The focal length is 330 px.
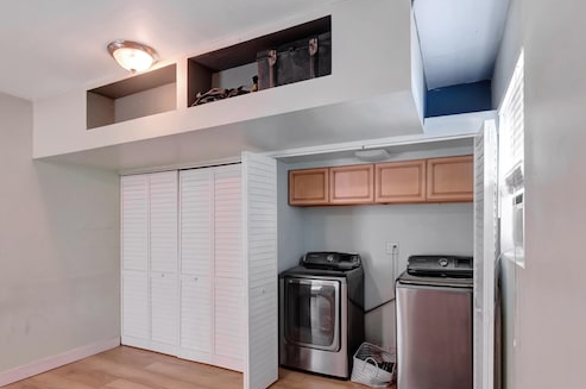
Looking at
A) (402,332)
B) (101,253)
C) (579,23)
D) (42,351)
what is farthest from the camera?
(101,253)

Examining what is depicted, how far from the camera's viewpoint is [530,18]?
1401 mm

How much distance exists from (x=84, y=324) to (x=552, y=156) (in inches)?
165

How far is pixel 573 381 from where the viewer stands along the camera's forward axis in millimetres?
868

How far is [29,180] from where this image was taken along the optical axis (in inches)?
124

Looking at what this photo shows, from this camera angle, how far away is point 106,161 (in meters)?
3.32

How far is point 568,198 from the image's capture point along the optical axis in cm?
96

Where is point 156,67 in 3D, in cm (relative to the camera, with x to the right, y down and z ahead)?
(-100, -92, 248)

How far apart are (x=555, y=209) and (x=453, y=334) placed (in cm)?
181

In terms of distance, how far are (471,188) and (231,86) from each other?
2.09m

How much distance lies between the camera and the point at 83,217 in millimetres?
3580

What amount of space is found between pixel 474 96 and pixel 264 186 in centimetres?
195

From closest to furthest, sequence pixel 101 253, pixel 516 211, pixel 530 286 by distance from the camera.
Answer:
pixel 530 286 → pixel 516 211 → pixel 101 253

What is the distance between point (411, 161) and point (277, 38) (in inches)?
62.2

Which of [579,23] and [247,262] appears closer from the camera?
[579,23]

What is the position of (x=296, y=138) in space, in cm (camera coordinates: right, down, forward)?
(2, -42, 257)

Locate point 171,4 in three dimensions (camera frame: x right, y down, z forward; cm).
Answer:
(-65, -101, 184)

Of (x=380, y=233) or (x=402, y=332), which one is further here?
(x=380, y=233)

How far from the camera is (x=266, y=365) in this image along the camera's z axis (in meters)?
2.79

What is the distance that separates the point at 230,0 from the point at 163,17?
42 centimetres

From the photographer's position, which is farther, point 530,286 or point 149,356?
point 149,356

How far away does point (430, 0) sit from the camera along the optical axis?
6.11 feet

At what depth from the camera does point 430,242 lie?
3.19 meters
